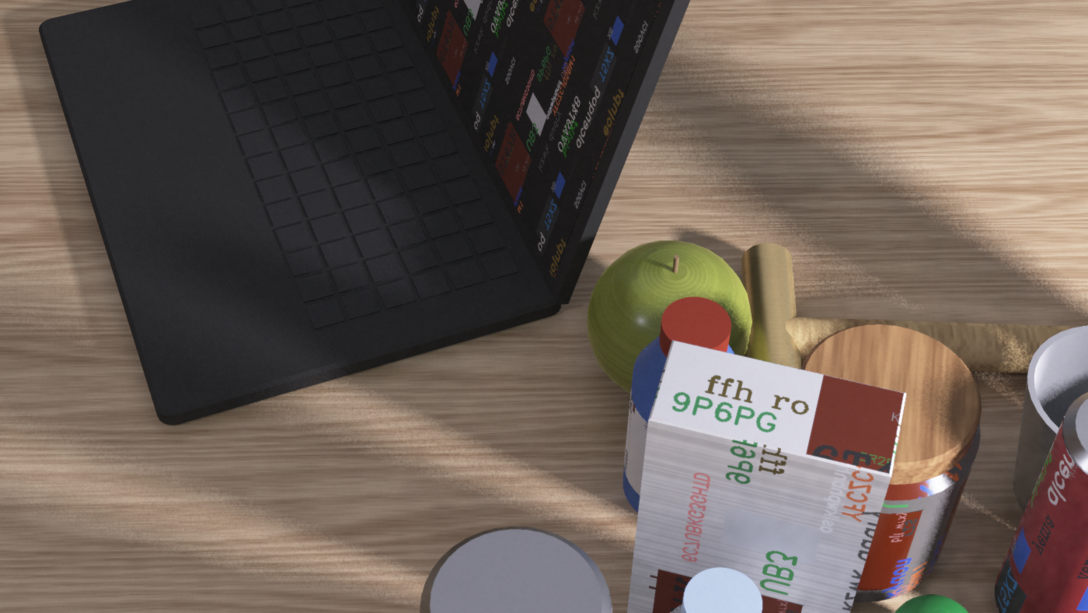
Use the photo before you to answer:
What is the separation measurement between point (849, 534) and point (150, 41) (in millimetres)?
554

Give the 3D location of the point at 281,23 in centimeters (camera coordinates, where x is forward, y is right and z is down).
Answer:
(101.8, -15.6, -16.8)

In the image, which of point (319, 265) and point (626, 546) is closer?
point (626, 546)

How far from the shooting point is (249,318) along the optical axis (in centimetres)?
87.1

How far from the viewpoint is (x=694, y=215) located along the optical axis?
940 mm

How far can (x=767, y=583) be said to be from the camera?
0.692 meters

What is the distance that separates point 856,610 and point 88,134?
49.3cm

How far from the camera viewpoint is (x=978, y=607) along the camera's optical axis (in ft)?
2.569

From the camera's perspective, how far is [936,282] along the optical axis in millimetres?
912

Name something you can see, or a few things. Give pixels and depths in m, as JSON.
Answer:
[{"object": "laptop", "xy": [345, 173], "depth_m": 0.938}]

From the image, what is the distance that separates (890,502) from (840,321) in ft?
0.535

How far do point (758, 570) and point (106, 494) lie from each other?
32.2 centimetres

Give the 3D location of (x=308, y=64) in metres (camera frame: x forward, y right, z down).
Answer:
(0.995, -0.137, -0.141)

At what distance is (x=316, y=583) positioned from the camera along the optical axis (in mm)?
785

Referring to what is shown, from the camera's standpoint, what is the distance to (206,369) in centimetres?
84.9

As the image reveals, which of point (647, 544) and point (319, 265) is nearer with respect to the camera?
point (647, 544)

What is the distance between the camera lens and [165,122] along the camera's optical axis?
96.3 cm

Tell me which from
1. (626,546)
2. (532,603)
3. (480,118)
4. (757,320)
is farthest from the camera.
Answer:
(480,118)
